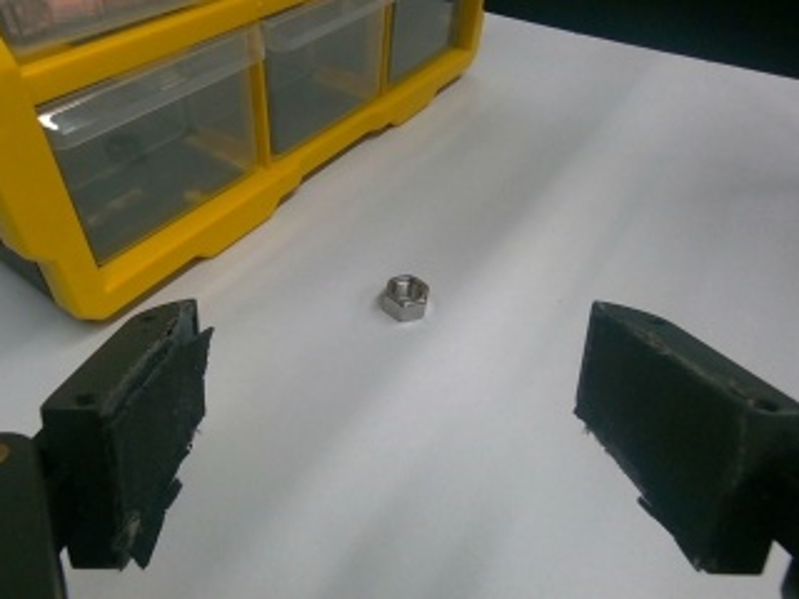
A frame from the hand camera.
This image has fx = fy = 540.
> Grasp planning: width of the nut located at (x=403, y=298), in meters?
0.02 m.
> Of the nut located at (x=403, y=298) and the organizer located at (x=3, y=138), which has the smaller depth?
The organizer.
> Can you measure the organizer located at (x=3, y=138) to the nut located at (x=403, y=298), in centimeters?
18 cm.
